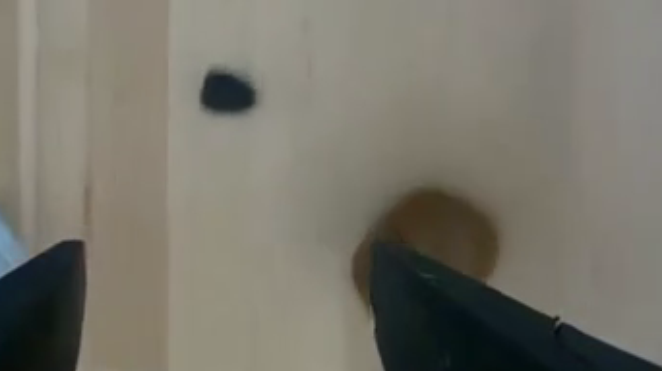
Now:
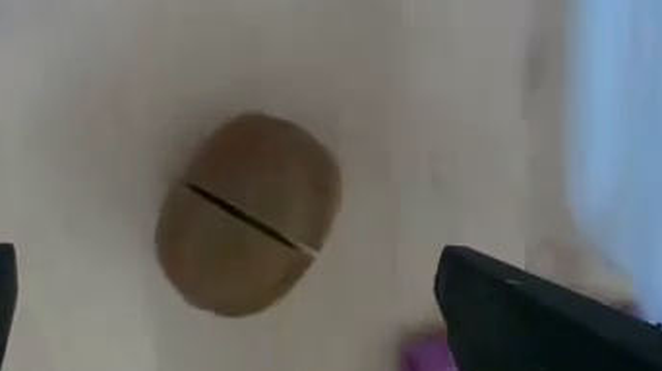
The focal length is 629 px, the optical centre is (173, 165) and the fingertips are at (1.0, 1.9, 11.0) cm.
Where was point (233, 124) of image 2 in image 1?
[416, 195]
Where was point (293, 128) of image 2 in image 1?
[464, 201]
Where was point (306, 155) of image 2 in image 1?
[471, 222]
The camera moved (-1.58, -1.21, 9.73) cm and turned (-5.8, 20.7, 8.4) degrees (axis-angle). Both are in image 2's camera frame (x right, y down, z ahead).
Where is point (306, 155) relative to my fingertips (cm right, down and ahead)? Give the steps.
Match in image 1: (471, 222)
Lens distortion: small
Without the rotation = (471, 222) rotated by (5.8, -20.7, -8.4) degrees = (225, 131)
Parallax in x = 225 - 306 = -81 px
Pixels from centre = 225 - 173 = 52 px
Depth = (focal length * move right - pixels from centre * move ahead) / parallax = (629 * (-1.58) - 52 * 9.73) / (-81) = (-993.82 - 505.96) / (-81) = -1499.78 / (-81) = 18.5 cm
Right of the camera = (x - centre x) * depth / focal length = (306 - 173) * 18.5 / 629 = 3.9 cm
Down from the camera = (y - centre y) * depth / focal length = (155 - 165) * 18.5 / 629 = -0.3 cm
Offset = (right, down, depth) - fingertips = (3.9, -0.3, 18.5) - (1.0, 1.9, 11.0) = (2.9, -2.2, 7.5) cm
Between the fingers? no
